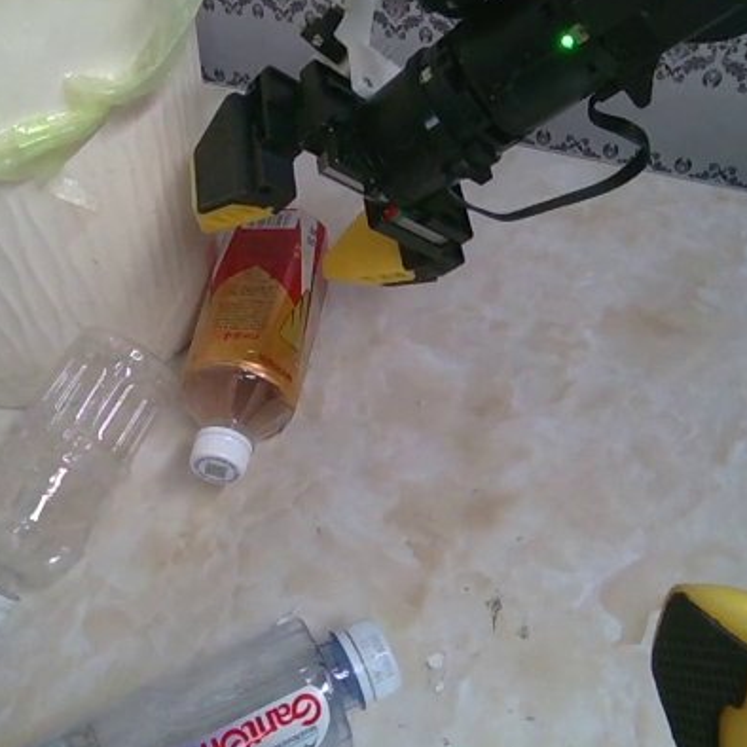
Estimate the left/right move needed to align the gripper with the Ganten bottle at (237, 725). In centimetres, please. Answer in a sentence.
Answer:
The left/right displacement of the Ganten bottle at (237, 725) relative to the tool tip is 1.7 centimetres to the left.
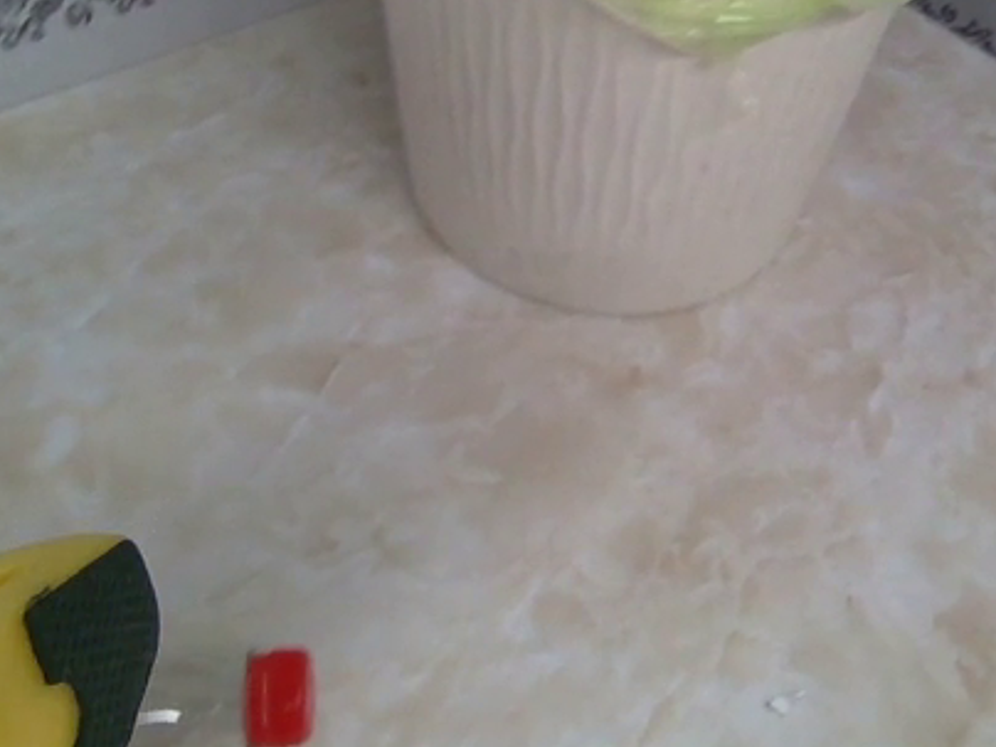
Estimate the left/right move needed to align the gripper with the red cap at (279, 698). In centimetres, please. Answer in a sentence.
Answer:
The left/right displacement of the red cap at (279, 698) relative to the tool tip is 11.1 centimetres to the left.
